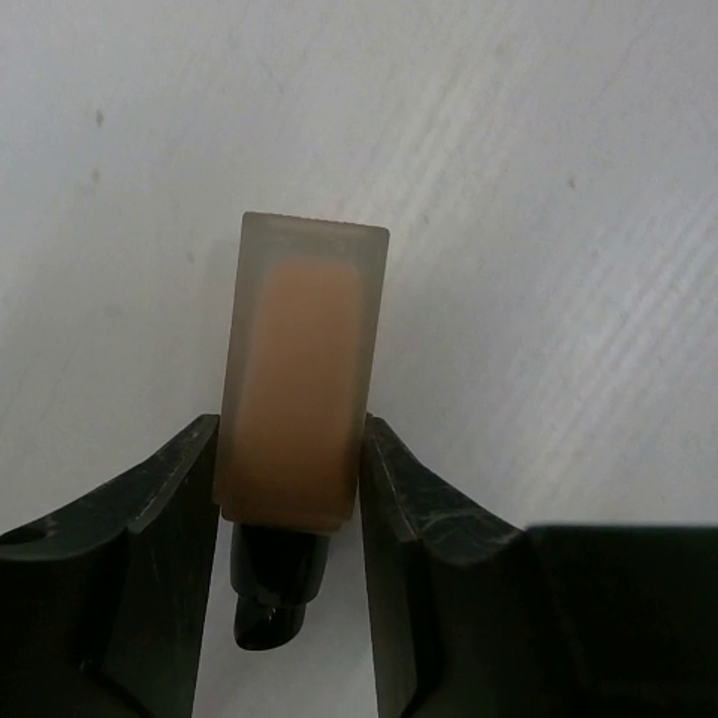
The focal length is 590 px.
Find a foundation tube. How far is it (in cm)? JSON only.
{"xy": [296, 382], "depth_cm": 12.7}
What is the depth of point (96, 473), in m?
0.167
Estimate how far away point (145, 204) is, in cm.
15.8
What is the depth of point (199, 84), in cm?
15.4
